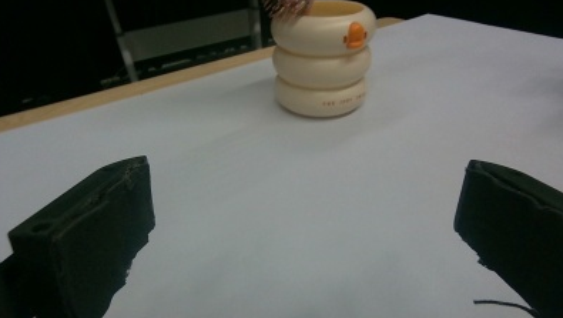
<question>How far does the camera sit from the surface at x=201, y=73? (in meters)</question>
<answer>0.487 m from the camera.</answer>
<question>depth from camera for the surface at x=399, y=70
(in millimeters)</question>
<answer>I'd say 421 mm.</answer>
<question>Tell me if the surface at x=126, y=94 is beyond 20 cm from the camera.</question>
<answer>yes</answer>
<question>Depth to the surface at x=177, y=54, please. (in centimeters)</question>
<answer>It's roughly 169.2 cm from the lens.</answer>
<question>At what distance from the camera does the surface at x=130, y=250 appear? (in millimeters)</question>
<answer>76 mm.</answer>
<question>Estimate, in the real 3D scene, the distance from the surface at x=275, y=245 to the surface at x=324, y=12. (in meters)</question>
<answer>About 0.260 m, straight-line.</answer>
